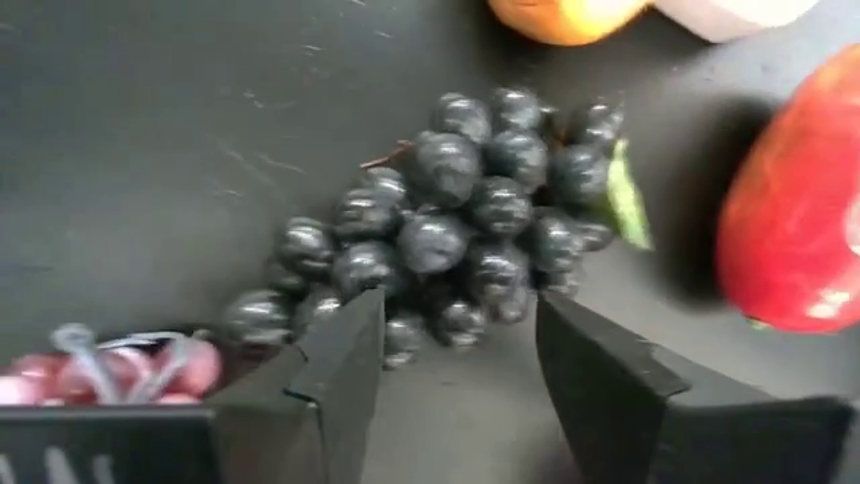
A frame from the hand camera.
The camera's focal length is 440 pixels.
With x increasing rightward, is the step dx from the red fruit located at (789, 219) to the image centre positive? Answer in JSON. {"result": "no"}
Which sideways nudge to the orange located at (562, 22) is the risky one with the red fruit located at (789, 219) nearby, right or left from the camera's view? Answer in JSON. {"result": "right"}
